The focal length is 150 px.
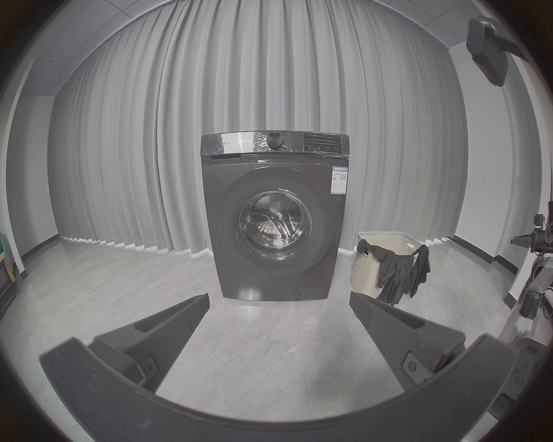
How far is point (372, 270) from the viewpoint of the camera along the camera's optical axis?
2.149 ft

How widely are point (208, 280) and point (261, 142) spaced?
91.2cm

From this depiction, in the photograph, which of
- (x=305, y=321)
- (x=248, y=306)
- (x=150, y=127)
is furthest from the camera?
(x=150, y=127)

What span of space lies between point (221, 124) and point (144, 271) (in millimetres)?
1287

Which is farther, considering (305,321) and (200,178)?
(200,178)

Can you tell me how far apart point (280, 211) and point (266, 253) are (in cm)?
20.1

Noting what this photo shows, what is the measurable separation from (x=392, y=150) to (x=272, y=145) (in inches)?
46.80

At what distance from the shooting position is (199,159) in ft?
3.318

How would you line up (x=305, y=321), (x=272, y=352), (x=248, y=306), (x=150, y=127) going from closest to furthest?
(x=272, y=352), (x=305, y=321), (x=248, y=306), (x=150, y=127)

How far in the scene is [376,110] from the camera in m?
0.901

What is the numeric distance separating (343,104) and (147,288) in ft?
6.427

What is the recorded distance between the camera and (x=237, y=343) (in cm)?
53.6

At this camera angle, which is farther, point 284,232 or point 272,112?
point 272,112

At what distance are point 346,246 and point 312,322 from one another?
2.711ft

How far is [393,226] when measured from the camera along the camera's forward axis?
126.2 centimetres

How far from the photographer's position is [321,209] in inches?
21.90

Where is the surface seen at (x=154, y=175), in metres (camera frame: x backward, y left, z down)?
(-0.965, 0.966, -0.359)

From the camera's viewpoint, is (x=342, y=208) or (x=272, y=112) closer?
(x=342, y=208)

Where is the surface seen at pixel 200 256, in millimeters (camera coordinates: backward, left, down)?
(-1204, 657, 315)

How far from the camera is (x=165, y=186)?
3.378 ft

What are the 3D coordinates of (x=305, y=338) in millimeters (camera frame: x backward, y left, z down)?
(-566, -131, 534)

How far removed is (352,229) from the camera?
120.8cm

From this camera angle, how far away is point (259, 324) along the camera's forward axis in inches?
25.31
